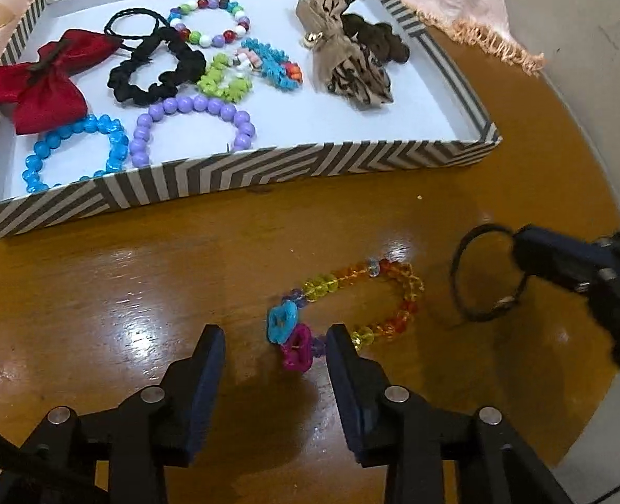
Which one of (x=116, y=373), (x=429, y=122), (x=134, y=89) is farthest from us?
(x=429, y=122)

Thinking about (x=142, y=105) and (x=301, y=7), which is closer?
(x=142, y=105)

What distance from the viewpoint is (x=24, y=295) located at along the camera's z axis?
0.113m

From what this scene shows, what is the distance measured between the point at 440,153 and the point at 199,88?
152 millimetres

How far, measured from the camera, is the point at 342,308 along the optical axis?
0.158 meters

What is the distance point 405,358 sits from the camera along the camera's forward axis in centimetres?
15.9

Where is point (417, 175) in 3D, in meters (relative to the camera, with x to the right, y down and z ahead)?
(0.072, -0.050, 0.202)

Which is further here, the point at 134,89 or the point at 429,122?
the point at 429,122

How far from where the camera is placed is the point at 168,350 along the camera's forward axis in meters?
0.129

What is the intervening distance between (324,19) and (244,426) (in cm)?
27.2

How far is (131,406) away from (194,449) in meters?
0.019

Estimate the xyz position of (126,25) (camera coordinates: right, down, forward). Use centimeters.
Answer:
(-13.9, -18.1, 17.6)

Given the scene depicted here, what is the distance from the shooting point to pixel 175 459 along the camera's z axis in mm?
60

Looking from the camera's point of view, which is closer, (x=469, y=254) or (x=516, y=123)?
(x=469, y=254)

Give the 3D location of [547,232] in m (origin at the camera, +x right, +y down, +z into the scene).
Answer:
(0.110, -0.009, 0.118)

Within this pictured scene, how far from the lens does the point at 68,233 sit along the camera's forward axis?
0.426 feet

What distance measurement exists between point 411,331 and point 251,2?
0.287 m

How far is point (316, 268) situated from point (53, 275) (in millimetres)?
136

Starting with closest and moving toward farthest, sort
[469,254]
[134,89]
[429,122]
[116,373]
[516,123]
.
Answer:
[116,373]
[134,89]
[469,254]
[429,122]
[516,123]

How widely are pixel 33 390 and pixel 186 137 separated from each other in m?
0.159

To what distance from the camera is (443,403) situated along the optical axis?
157 mm

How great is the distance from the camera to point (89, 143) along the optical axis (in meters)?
0.142

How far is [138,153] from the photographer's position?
0.144 meters
